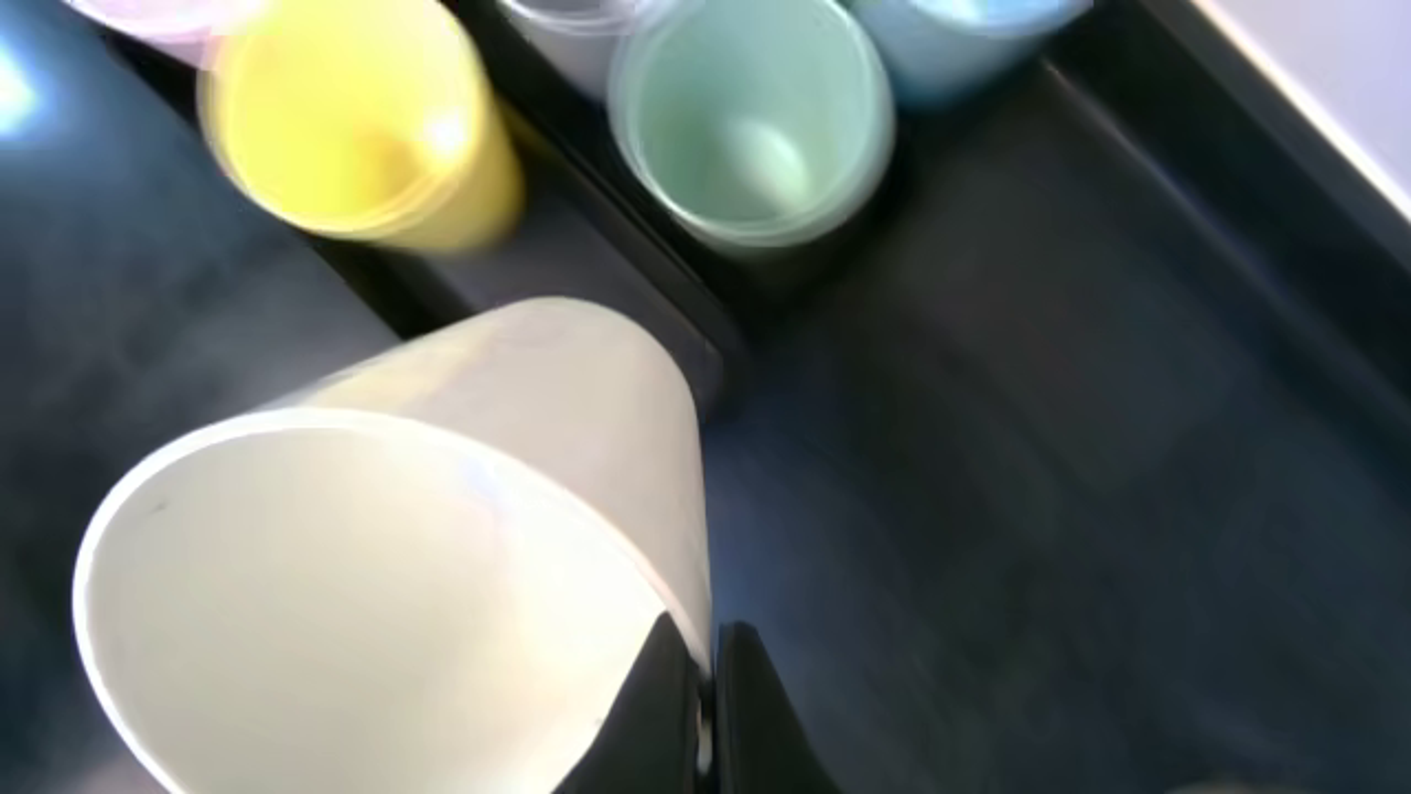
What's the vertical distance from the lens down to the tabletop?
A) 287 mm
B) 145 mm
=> A
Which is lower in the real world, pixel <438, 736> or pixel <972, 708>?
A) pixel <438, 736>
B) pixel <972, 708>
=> B
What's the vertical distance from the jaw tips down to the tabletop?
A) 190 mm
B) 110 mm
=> A
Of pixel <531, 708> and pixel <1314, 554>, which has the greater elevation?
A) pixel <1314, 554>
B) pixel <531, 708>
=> B
